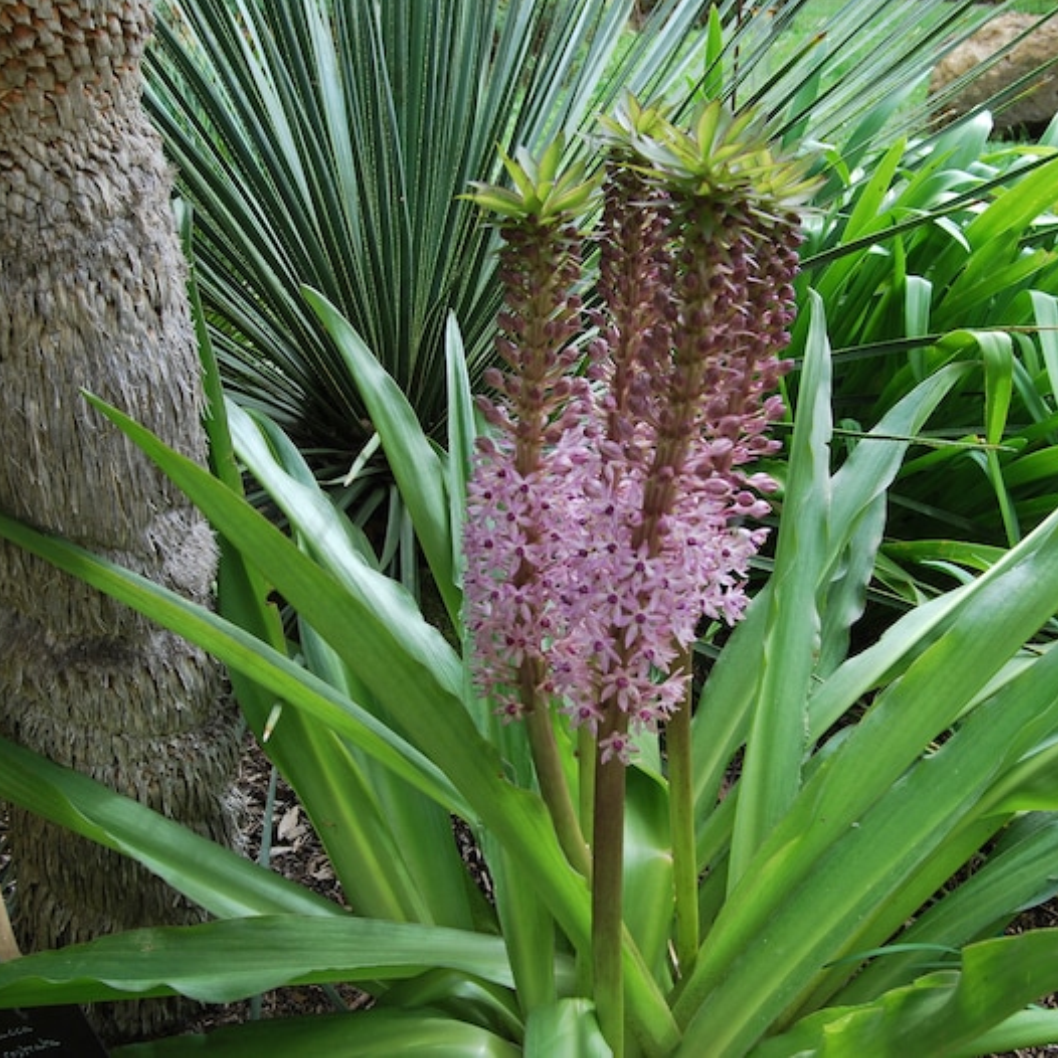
[request] In this picture, how far from the camera is the broad green leaf at column 204, row 964? Use a full sentence.
[reply] The broad green leaf at column 204, row 964 has a depth from the camera of 1.11 m.
[request] Does the camera see pixel column 9, row 15 from a shorter distance than pixel column 97, row 877? Answer yes or no.
[reply] yes
[request] What is the Euclidean distance between the broad green leaf at column 204, row 964 and the flower stem at column 682, row 839? Use a full sentence.
[reply] The broad green leaf at column 204, row 964 and the flower stem at column 682, row 839 sit about 0.33 m from each other.
[request] Tell me the distance from the viewpoint to the flower stem at column 682, row 839. Use a full sentence.
[reply] The flower stem at column 682, row 839 appears at a camera distance of 1.19 m.
[request] What's the distance from my viewpoint to pixel column 119, row 882? Use a full sentence.
[reply] Seen from the camera, pixel column 119, row 882 lies at a depth of 1.28 m.
[request] Depth estimate for pixel column 67, row 650, please. Use a full sentence.
[reply] The z-distance from the camera to pixel column 67, row 650 is 1.22 m.
